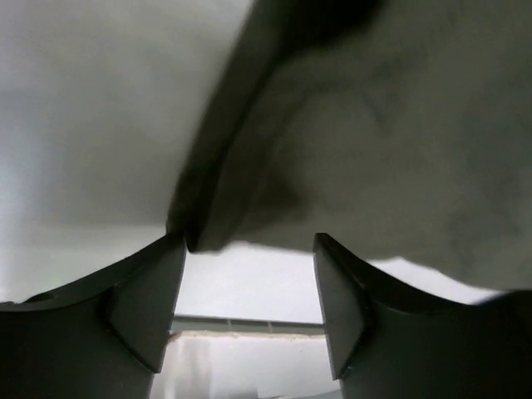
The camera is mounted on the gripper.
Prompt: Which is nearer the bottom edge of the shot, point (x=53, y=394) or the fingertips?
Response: Point (x=53, y=394).

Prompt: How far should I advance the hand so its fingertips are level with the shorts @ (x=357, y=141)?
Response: About 18 mm.

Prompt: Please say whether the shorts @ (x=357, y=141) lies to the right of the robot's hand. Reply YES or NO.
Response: YES.

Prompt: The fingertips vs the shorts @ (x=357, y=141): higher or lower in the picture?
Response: Lower.

